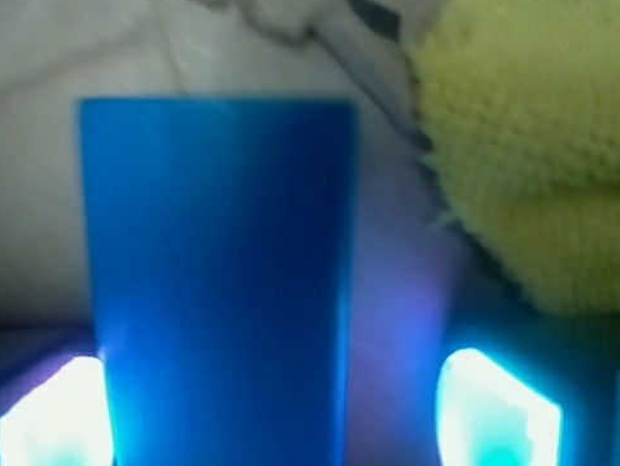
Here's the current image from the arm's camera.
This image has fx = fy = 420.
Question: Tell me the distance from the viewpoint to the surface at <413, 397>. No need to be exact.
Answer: The camera depth at the surface at <413, 397> is 0.07m.

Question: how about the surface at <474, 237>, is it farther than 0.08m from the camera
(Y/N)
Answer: N

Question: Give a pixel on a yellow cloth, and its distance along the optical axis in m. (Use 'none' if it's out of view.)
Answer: <551, 129>, 0.05m

